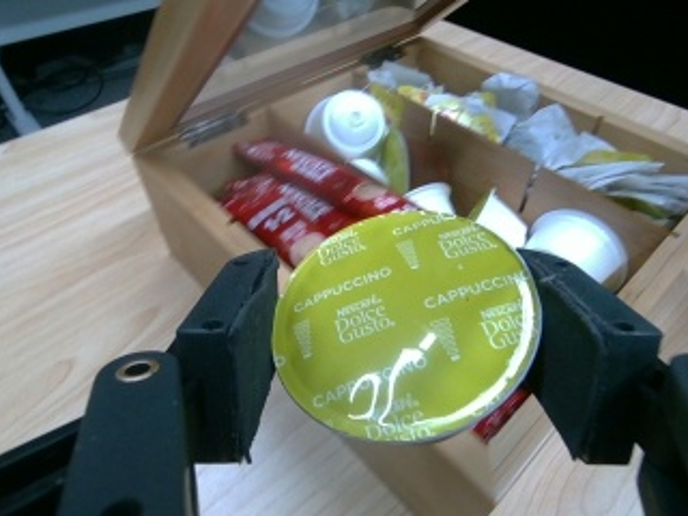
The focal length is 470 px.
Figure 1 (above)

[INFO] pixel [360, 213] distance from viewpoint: 0.210 m
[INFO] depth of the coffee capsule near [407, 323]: 0.078 m
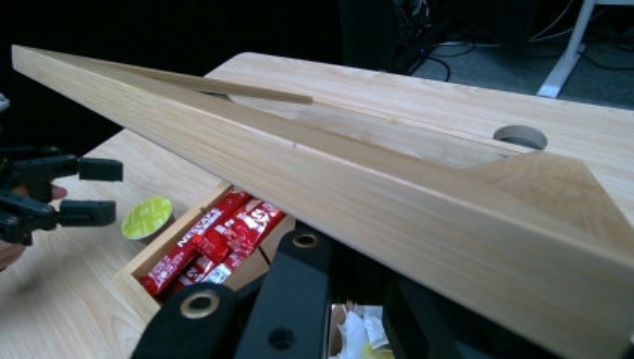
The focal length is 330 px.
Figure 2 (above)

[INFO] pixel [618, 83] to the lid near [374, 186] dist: 1.777 m
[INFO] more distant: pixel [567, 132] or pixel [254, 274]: pixel [567, 132]
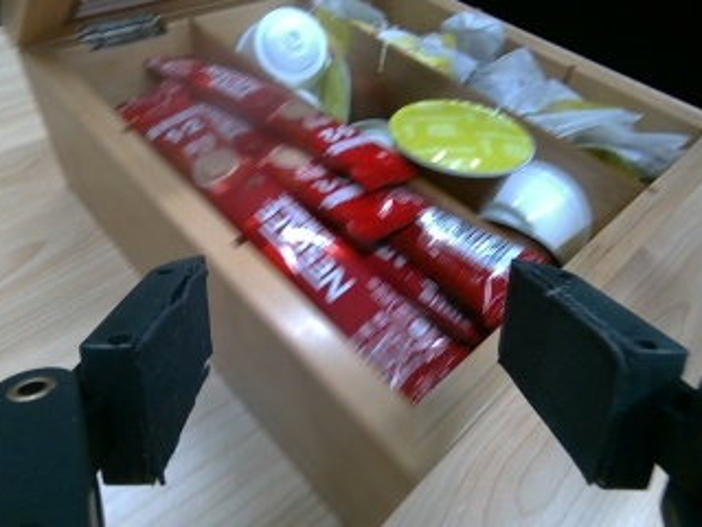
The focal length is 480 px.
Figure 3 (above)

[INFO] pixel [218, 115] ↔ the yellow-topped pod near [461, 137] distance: 0.097 m
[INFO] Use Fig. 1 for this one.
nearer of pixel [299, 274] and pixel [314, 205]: pixel [299, 274]
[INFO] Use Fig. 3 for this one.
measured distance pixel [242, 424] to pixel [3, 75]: 0.298 m
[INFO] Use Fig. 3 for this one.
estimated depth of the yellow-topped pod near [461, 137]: 0.177 m
